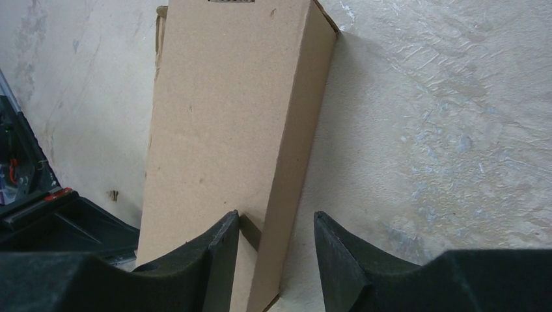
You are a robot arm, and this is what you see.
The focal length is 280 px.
**Is the box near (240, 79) less than 4 centimeters away from the gripper tips or not?**
no

